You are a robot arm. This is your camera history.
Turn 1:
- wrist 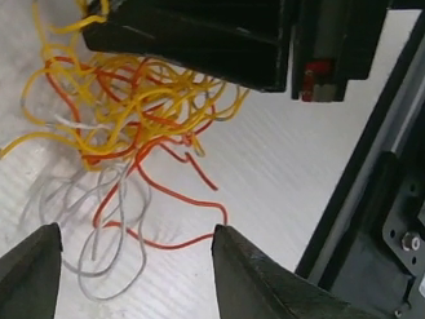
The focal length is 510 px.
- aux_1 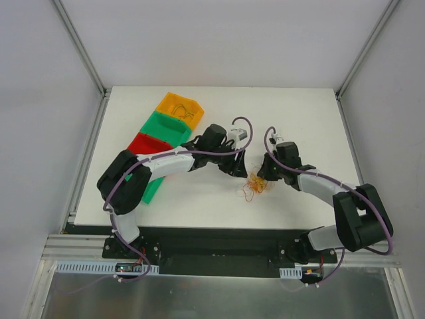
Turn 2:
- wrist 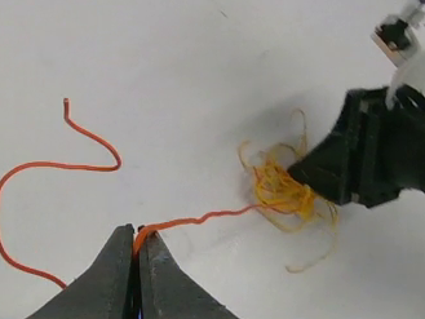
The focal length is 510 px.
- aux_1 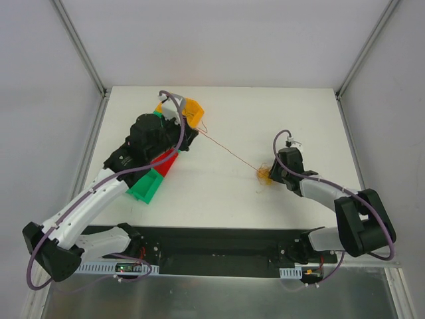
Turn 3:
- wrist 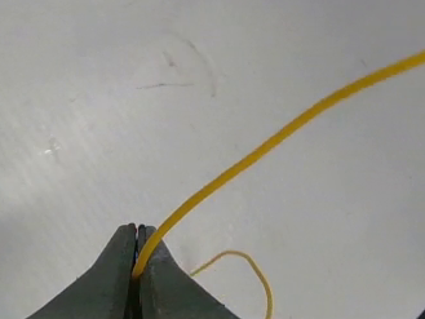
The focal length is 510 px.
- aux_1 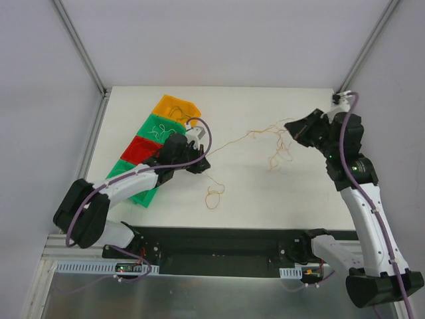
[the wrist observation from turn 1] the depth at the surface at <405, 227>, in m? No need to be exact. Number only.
0.40

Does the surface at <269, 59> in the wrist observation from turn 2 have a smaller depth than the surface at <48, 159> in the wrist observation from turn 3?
No

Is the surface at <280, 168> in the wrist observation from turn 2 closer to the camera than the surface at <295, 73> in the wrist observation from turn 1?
No

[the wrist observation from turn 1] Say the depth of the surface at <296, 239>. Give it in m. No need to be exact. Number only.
0.33

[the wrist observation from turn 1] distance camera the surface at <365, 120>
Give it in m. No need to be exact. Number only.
0.37

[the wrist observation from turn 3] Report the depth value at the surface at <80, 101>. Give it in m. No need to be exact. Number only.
0.24

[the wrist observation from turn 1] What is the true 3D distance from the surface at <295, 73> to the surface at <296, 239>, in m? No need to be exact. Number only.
0.18

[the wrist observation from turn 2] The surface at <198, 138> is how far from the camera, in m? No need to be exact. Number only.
0.51

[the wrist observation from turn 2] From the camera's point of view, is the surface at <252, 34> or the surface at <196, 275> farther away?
surface at <252, 34>

